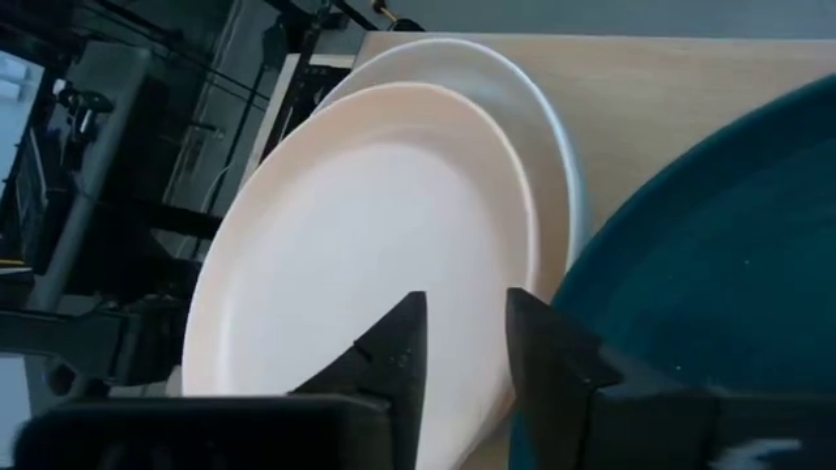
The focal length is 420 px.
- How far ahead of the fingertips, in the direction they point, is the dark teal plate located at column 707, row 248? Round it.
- About 1 centimeter, forward only.
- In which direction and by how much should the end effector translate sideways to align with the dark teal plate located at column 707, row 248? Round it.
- 7 centimeters to the right, more or less.
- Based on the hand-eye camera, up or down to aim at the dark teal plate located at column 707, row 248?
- Go up.
